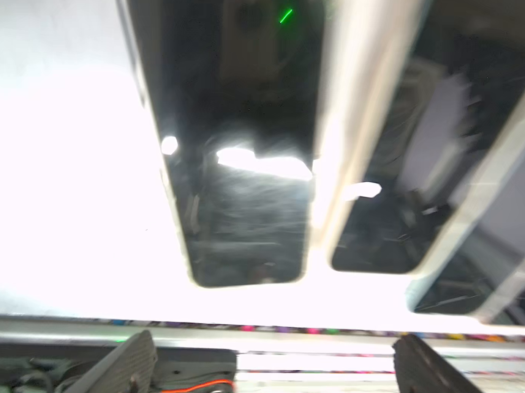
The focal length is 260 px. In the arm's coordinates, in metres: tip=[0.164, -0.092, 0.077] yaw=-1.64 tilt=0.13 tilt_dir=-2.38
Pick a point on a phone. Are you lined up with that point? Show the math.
Phone: at (234, 137)
Spot straight below the gripper: (267, 232)
Error right in the picture ≈ -0.013 m
Error up in the picture ≈ 0.055 m
Picture right, in the arm's axes = (cos(yaw), sin(yaw)) = (cos(-1.64), sin(-1.64)) = (-0.069, -0.998)
Picture up, in the arm's axes = (-sin(yaw), cos(yaw)) = (0.998, -0.069)
Move = error right * picture right + error up * picture up = -0.013 * (-0.069, -0.998) + 0.055 * (0.998, -0.069) = (0.056, 0.009) m
Goal = tip + move = (0.164, -0.092) + (0.056, 0.009) = (0.220, -0.083) m
Length of the move = sqrt(0.056^2 + 0.009^2) = 0.057 m
Lined up (within 0.02 m)? 0.057 >= 0.02, so no
